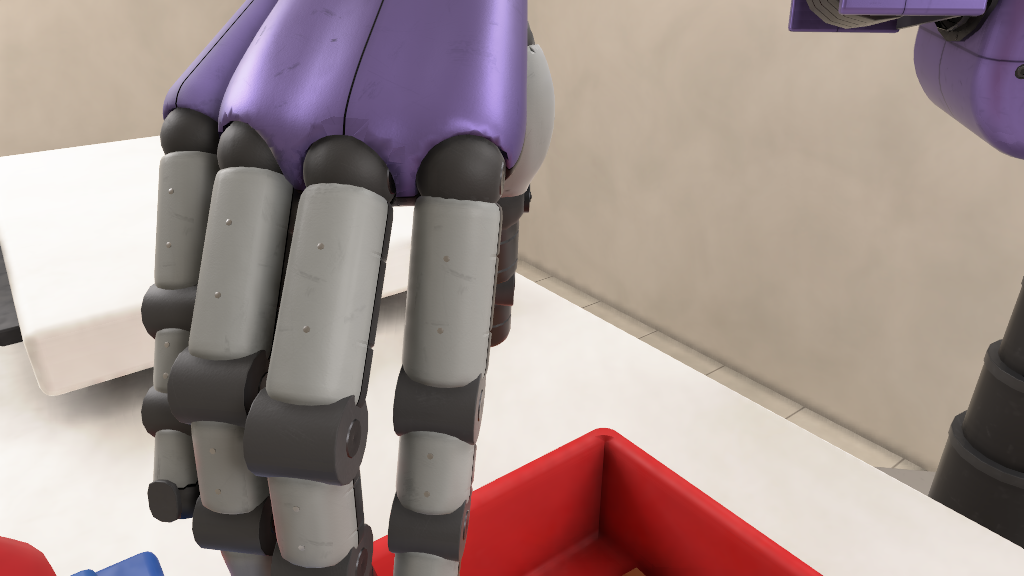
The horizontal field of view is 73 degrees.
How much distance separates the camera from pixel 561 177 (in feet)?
9.056

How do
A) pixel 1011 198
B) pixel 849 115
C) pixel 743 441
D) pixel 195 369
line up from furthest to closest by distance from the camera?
pixel 849 115 > pixel 1011 198 > pixel 743 441 > pixel 195 369

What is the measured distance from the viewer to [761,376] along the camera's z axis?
222.3 centimetres

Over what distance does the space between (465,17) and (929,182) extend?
175.3cm

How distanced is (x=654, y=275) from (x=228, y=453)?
2349 mm

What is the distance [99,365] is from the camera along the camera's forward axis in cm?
81.9

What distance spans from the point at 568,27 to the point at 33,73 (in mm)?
1836

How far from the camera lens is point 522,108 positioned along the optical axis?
24.3cm

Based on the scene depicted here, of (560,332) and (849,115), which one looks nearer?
(560,332)

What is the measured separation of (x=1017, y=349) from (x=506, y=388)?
0.689 m

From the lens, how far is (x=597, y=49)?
95.30 inches

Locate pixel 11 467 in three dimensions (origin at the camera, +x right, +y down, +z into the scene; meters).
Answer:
(-0.553, 0.198, 0.767)

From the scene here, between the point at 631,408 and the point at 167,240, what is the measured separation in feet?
2.284

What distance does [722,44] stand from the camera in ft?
6.620

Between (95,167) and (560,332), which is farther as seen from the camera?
(95,167)

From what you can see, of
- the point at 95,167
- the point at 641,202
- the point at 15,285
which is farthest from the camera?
the point at 641,202

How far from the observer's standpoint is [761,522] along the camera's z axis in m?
0.691

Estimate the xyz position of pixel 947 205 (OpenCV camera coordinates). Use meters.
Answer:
(1.033, -0.196, 1.646)

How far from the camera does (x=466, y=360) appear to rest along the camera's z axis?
9.01 inches

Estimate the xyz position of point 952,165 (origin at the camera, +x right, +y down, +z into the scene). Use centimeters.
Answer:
(102.5, -28.5, 161.4)

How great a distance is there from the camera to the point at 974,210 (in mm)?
1602

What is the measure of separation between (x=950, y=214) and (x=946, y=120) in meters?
0.220

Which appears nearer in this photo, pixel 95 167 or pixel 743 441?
pixel 743 441
